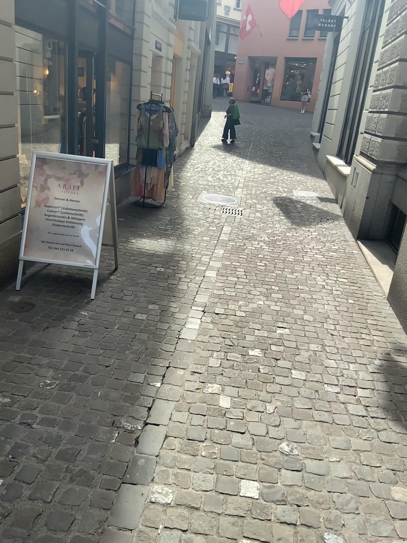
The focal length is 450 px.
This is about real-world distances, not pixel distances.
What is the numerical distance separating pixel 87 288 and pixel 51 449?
6.28 feet

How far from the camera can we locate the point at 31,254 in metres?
3.70

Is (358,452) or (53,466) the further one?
(358,452)

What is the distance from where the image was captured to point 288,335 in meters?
3.43

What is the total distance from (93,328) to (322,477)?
183 cm

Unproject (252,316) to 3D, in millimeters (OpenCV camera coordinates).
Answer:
(405, 413, 3684)

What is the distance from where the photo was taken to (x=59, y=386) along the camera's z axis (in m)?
2.52

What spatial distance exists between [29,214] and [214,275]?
5.79 ft

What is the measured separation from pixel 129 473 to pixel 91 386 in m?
0.70

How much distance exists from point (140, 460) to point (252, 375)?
1004 mm

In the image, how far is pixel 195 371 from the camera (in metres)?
2.83

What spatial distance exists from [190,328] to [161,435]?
1.20 meters

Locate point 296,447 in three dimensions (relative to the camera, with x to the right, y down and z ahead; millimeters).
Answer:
(469, 906, 2244)

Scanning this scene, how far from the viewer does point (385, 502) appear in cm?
197

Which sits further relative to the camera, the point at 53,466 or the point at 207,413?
the point at 207,413

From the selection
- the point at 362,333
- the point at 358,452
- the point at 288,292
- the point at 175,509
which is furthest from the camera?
the point at 288,292

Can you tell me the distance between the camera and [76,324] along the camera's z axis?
10.6ft

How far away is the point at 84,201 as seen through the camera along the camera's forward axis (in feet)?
12.3

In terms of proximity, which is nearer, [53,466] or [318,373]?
[53,466]

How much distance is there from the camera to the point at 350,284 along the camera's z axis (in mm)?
4734

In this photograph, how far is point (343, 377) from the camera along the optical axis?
2918mm

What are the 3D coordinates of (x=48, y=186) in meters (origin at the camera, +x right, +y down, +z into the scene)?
(-1.28, -0.66, 3.75)

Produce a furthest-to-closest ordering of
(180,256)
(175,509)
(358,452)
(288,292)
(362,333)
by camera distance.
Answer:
(180,256)
(288,292)
(362,333)
(358,452)
(175,509)
